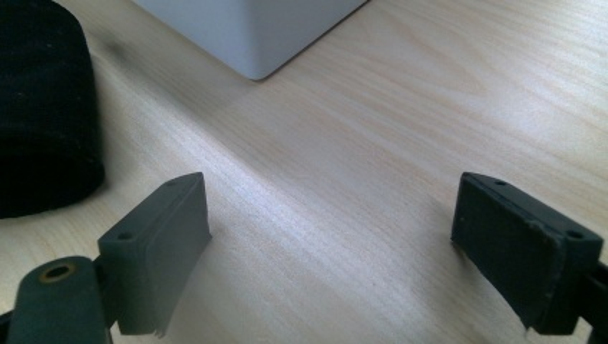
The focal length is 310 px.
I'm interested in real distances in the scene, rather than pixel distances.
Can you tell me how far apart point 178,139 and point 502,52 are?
0.149 meters

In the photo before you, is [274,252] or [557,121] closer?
[274,252]

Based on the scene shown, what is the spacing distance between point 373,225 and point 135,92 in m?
0.111

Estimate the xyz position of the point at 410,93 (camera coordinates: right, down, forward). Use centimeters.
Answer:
(4.5, -3.3, 13.1)

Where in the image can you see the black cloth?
(43, 108)

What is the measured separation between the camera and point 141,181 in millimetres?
111

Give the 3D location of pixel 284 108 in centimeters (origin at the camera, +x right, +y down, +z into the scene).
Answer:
(-0.8, -2.6, 12.7)

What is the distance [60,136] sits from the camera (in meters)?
0.085

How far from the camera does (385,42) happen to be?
14.7 centimetres

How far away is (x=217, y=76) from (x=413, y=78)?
0.281ft

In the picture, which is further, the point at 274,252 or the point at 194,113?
the point at 194,113

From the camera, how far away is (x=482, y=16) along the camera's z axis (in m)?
0.156

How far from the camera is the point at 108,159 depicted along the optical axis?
115 mm

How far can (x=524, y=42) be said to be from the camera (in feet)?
0.483

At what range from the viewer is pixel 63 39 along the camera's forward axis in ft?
0.372

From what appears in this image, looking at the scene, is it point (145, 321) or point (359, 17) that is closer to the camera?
point (145, 321)

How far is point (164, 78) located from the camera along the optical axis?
0.135 m

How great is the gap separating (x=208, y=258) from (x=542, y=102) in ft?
0.477
